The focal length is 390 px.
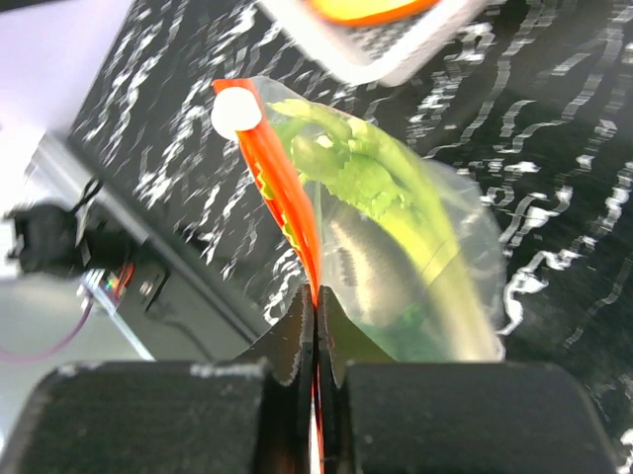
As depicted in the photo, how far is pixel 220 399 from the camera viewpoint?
0.032 meters

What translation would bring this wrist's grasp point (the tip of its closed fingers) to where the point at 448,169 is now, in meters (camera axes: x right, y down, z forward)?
(0.131, -0.092, 0.241)

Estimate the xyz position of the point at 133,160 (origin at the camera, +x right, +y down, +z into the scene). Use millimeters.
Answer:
(-286, -123, 587)

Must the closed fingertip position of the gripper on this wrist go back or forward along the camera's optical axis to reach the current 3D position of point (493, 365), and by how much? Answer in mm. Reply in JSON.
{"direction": "back", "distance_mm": 115}

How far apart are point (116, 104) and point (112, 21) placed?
15.2cm

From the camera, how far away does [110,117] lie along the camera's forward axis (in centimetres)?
62.0

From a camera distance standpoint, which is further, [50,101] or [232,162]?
[50,101]

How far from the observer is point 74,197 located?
2.098 feet

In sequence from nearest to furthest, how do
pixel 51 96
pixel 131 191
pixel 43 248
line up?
pixel 43 248, pixel 131 191, pixel 51 96

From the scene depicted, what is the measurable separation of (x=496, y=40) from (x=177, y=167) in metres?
0.422

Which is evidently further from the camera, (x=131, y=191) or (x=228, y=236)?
(x=131, y=191)

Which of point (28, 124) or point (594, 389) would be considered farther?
point (28, 124)

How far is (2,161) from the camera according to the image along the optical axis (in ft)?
2.207

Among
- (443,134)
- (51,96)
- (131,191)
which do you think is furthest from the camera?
(51,96)

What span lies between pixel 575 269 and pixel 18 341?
2.721 feet

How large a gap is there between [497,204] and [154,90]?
0.509 metres

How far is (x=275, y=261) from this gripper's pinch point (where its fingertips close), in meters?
0.319

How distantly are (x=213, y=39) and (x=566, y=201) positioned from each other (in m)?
0.489

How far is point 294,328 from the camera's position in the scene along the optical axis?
98mm

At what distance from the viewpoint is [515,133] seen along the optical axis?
1.201 ft

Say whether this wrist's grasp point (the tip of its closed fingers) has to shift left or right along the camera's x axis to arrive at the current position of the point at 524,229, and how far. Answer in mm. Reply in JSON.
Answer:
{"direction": "right", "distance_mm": 190}

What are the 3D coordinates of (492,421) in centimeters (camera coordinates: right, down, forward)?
(1.4, 1.4, 3.1)

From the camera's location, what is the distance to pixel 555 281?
341mm

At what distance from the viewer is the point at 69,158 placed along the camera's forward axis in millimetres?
656

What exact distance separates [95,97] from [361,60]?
1.552ft

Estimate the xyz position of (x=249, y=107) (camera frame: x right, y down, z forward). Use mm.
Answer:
(-24, -45, 130)

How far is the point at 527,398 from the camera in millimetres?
32
